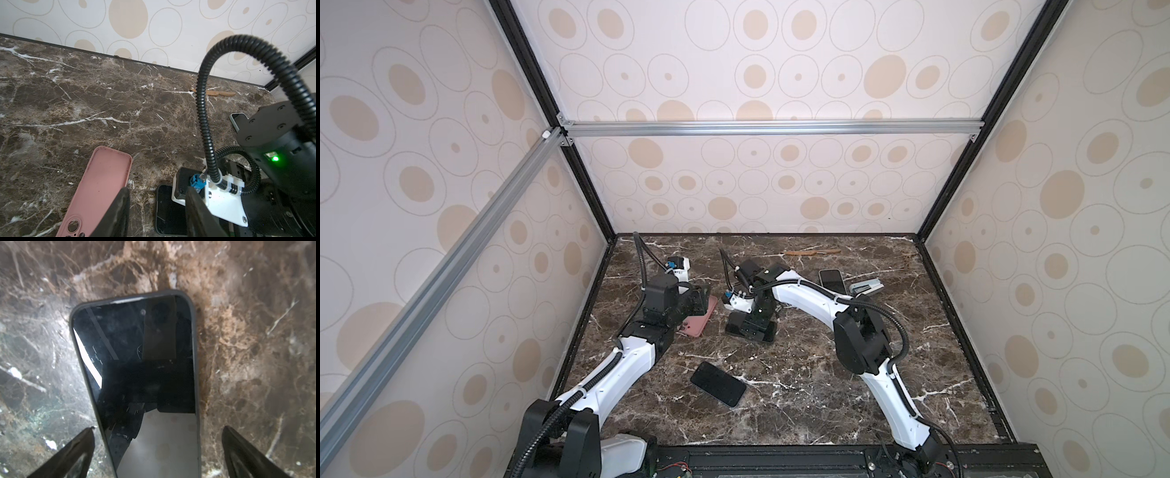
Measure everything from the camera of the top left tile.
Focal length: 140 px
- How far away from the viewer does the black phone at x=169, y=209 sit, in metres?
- About 0.254 m
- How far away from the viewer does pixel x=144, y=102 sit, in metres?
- About 0.364 m
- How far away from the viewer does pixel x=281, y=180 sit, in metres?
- About 0.122 m
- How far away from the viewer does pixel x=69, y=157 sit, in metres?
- About 0.240 m
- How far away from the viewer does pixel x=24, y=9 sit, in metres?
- About 0.314 m
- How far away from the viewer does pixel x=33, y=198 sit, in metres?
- About 0.199 m
